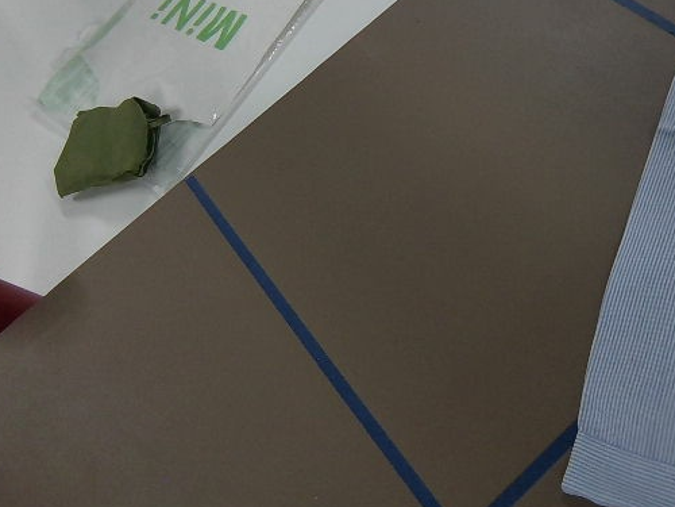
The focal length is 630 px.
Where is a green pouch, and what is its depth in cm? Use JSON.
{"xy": [111, 143], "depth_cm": 73.3}
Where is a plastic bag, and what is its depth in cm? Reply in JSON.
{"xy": [213, 16], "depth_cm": 84.9}
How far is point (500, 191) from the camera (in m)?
0.511
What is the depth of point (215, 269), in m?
0.547
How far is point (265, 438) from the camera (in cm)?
46.9
